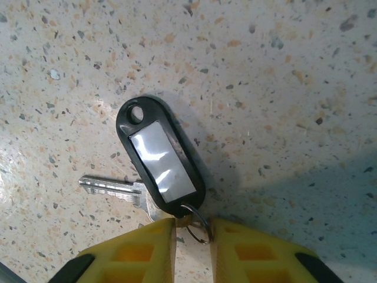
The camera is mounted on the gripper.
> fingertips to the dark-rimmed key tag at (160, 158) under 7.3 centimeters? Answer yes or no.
Yes.
